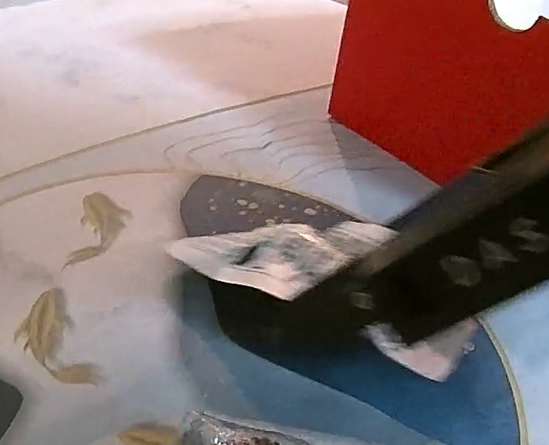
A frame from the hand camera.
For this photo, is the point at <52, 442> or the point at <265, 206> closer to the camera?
the point at <52, 442>

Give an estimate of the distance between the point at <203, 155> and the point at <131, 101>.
7.7cm

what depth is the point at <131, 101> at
37.8cm

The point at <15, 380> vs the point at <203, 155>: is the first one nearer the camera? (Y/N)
Y

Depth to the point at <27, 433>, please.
17.6cm

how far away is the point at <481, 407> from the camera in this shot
21.2cm

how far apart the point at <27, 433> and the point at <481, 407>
15.4cm

